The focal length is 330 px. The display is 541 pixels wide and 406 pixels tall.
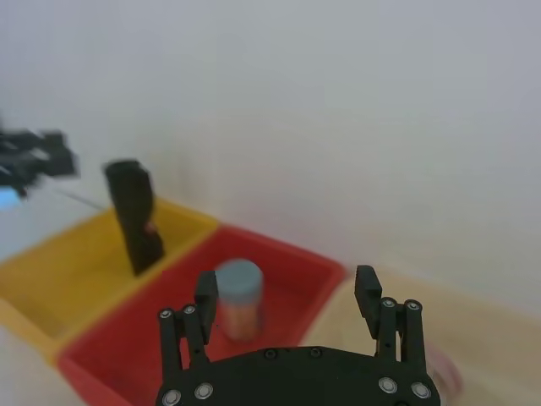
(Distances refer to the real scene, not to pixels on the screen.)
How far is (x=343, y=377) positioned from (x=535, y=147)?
26.9 cm

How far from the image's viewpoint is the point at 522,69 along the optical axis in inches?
9.74

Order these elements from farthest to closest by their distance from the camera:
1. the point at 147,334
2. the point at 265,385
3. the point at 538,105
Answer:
the point at 147,334 > the point at 538,105 > the point at 265,385

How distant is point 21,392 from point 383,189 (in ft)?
1.384

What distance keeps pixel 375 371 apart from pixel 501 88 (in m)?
0.259

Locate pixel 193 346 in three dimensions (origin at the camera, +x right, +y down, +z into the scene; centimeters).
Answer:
(-2.9, 5.7, 13.2)

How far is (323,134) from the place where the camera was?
0.355 meters

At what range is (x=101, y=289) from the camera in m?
0.447

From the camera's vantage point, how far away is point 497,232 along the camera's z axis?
12.19 inches

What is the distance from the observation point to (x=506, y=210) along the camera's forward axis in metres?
0.297

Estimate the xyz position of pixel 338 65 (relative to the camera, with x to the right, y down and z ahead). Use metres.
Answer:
(0.067, -0.131, 0.315)

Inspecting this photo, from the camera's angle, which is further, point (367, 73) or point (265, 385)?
point (367, 73)

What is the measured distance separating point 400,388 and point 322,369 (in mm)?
23

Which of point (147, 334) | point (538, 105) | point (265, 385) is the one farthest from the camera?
point (147, 334)

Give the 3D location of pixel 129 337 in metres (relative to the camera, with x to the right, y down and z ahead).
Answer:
(-0.144, 0.140, 0.346)

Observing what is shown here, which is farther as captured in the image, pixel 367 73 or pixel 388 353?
pixel 367 73

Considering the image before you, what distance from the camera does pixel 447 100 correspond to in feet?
0.923

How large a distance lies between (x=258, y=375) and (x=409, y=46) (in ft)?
0.928

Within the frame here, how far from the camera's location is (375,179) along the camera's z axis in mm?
348

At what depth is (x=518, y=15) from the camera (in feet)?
0.773

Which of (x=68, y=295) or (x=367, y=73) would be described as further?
(x=68, y=295)

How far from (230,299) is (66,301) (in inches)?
9.88

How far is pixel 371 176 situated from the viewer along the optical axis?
1.145 ft
